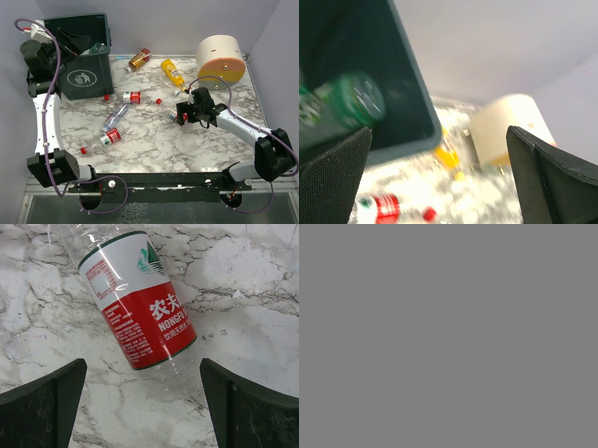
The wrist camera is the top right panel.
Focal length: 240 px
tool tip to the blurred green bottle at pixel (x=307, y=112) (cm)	19.6
